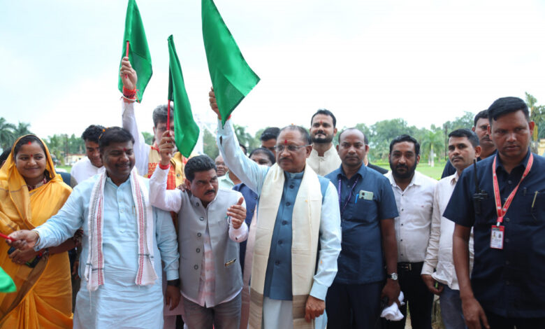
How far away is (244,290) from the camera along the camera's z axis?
133 inches

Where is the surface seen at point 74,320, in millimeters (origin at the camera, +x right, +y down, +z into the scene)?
(-1664, 1312, 2871)

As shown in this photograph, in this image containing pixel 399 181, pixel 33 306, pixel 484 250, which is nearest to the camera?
pixel 484 250

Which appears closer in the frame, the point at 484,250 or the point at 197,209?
the point at 484,250

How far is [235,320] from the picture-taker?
3357mm

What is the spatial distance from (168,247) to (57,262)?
1081 mm

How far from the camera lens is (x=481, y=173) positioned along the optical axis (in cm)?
268

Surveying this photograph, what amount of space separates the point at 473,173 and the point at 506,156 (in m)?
0.28

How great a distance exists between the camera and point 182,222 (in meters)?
3.25

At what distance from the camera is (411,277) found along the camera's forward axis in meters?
3.52

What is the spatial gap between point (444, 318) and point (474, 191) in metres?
1.44

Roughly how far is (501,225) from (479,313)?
68cm

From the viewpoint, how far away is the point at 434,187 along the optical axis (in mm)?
3629

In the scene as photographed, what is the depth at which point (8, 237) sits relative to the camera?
8.26 ft

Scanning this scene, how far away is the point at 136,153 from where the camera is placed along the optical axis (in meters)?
3.60

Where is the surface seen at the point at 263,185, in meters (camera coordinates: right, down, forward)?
(-0.08, 0.19, 3.12)

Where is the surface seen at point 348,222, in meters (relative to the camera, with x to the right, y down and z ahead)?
(0.73, 0.55, 3.28)

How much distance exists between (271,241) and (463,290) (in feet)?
5.05

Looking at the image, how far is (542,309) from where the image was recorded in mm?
2297

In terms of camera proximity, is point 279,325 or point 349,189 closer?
point 279,325

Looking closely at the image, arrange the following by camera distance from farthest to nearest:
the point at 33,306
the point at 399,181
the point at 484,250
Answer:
1. the point at 399,181
2. the point at 33,306
3. the point at 484,250

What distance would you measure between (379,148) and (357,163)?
6950cm

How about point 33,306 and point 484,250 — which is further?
point 33,306
